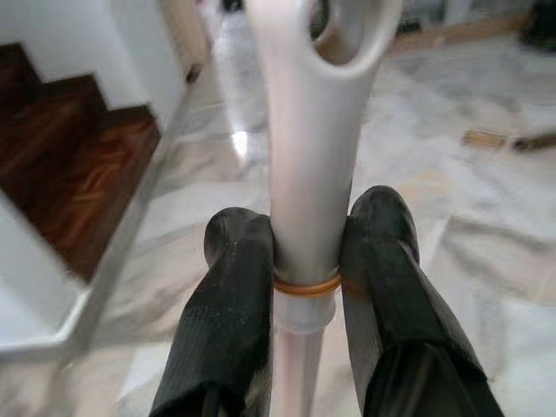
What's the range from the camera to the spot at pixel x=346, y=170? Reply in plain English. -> Maybe 9.2 cm.
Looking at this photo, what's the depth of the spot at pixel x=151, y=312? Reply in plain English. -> It's roughly 105.8 cm from the lens.
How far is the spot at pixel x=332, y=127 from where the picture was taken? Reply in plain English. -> About 7.5 cm.
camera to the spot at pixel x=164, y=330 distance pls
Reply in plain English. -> 100.1 cm from the camera.
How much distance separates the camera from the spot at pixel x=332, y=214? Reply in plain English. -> It's about 8.5 cm away.
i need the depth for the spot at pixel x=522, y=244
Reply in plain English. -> Its depth is about 99.2 cm.
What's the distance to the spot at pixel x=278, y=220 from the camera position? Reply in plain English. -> 8.6 cm or so.
